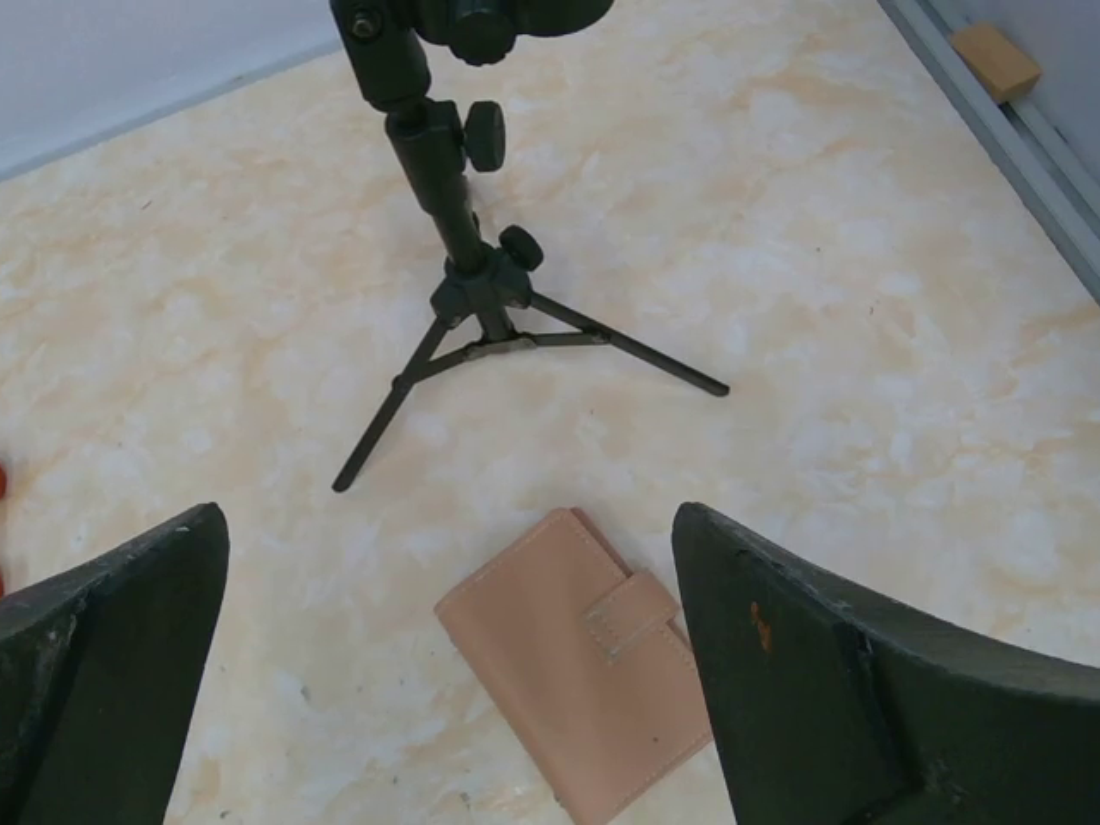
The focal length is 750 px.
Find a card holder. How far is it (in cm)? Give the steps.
Pixel: (592, 679)
Edge pixels: (502, 552), (669, 770)
Span in the image = sqrt((669 - 502)**2 + (770 - 552)**2) = 275 px
Physical span ~ 10.4 cm
Distance from the camera = focal length * physical span / span in the image = 750 * 10.4 / 275 = 28.4 cm
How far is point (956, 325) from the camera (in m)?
0.326
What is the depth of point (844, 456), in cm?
31.5
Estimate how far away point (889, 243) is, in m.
0.348
